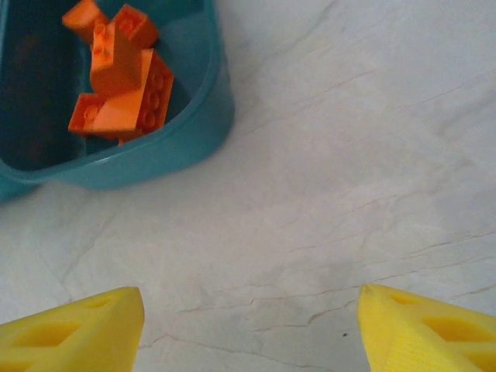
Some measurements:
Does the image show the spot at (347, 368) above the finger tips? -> No.
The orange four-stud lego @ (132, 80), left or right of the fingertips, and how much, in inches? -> Left 3.1 in.
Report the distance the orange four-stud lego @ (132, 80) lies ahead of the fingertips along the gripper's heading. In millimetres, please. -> 147 mm.
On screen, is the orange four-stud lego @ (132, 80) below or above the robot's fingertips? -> Above.
